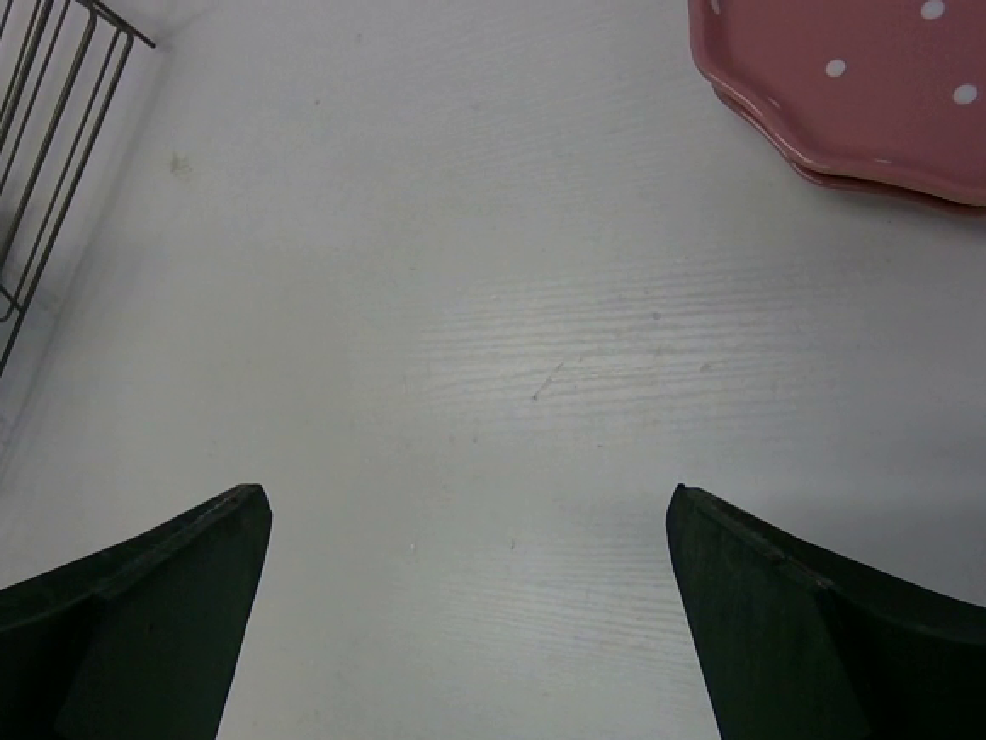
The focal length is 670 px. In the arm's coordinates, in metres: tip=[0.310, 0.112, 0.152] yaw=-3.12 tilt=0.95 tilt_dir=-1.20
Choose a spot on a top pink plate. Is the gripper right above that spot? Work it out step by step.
Top pink plate: at (889, 92)
Where the gripper would land: (625, 459)
Offset right in the image ≈ 0.097 m
Offset up in the image ≈ 0.124 m
Image right, in the arm's axes = (cos(yaw), sin(yaw)) = (cos(-3.12), sin(-3.12)) = (-1.000, -0.022)
Image up, in the arm's axes = (-sin(yaw), cos(yaw)) = (0.022, -1.000)
Move = offset right × image right + offset up × image up = 0.097 × (-1.000, -0.022) + 0.124 × (0.022, -1.000) = (-0.094, -0.126) m
Goal = tip + move = (0.310, 0.112) + (-0.094, -0.126) = (0.216, -0.014) m
Distance to move = √((-0.094)² + (-0.126)²) = 0.157 m
Lined up (within 0.02 m)? 0.157 ≥ 0.02, so no
